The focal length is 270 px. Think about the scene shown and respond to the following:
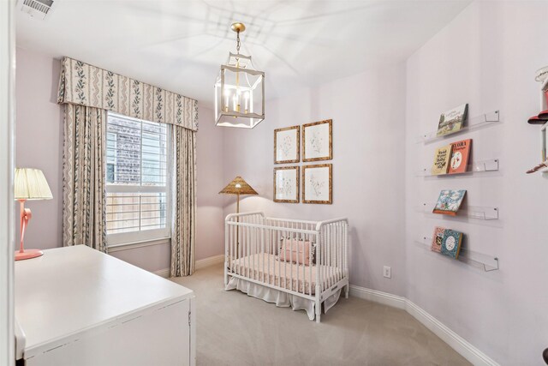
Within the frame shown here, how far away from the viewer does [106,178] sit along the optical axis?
304cm

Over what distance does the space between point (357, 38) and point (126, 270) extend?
7.91ft

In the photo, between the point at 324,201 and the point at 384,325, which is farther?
the point at 324,201

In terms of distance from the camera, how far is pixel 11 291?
350mm

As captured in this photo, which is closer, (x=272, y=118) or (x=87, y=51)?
(x=87, y=51)

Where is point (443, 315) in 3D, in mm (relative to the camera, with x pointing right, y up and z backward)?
(1334, -1041, -2111)

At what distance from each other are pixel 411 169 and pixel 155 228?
3109 mm

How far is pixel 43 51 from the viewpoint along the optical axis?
255 cm

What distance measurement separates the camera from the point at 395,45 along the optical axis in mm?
2393

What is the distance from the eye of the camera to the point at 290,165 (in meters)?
3.58

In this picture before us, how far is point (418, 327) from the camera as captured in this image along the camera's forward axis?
2.29 meters

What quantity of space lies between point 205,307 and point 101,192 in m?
1.65

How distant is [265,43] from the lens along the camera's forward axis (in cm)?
235

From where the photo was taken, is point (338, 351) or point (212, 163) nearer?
point (338, 351)

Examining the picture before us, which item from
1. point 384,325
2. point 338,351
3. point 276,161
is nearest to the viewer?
point 338,351

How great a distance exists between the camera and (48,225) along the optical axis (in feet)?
8.50

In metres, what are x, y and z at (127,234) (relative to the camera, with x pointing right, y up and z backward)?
(-1.77, -0.62, -3.24)

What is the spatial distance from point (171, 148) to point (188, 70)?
1.15 m

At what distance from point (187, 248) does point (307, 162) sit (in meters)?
2.03

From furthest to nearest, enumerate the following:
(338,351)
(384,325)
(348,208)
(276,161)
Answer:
(276,161)
(348,208)
(384,325)
(338,351)

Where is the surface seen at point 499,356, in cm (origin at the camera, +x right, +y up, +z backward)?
(137, -105, -163)

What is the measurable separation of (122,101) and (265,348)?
2932mm

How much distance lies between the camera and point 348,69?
114 inches
